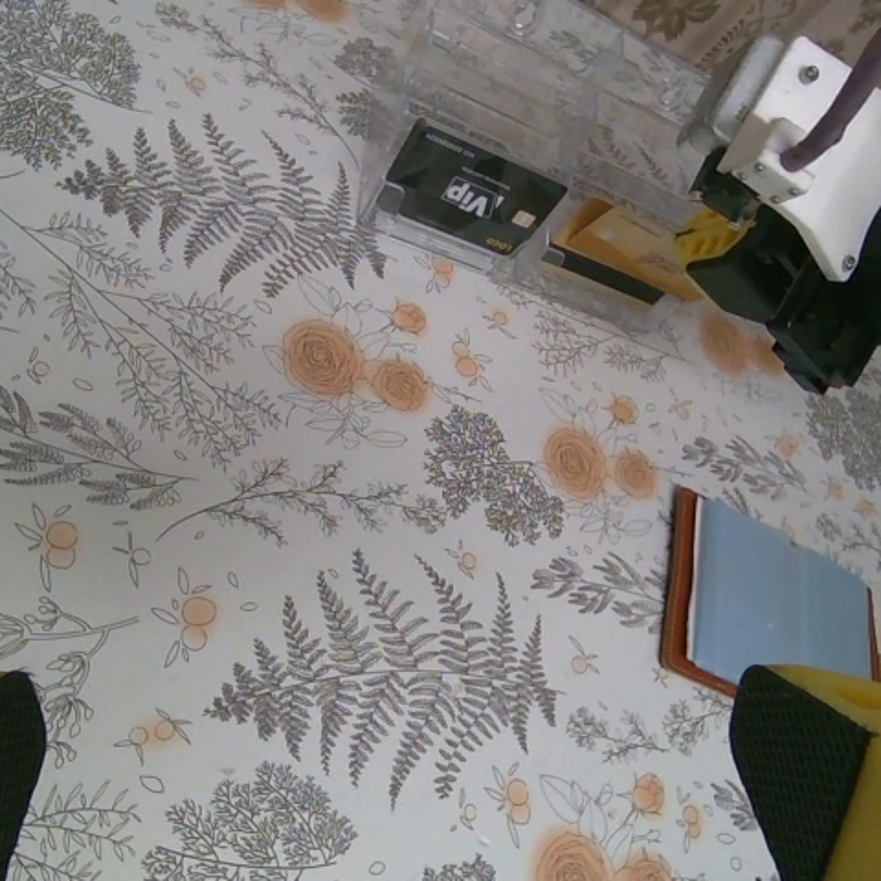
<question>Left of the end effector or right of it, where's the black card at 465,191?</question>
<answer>I'd say right.</answer>
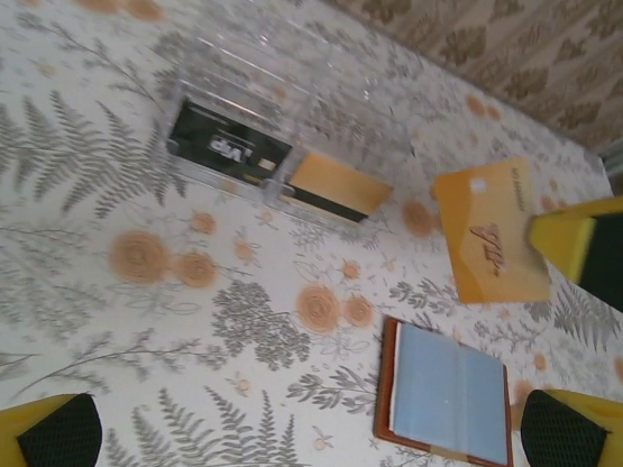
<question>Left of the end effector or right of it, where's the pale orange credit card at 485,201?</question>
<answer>I'd say right.</answer>
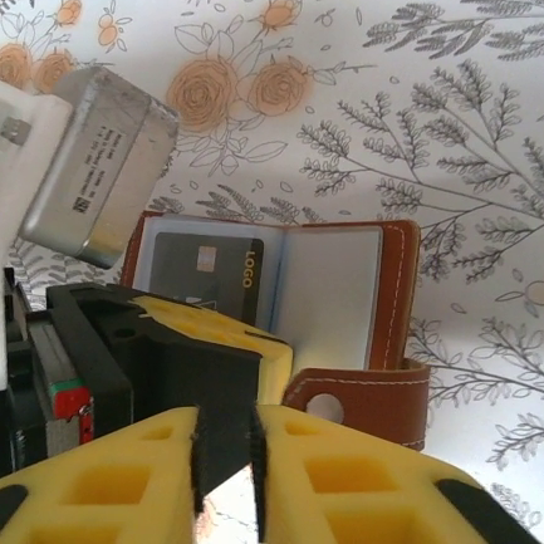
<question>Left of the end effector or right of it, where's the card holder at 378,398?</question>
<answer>I'd say right.</answer>
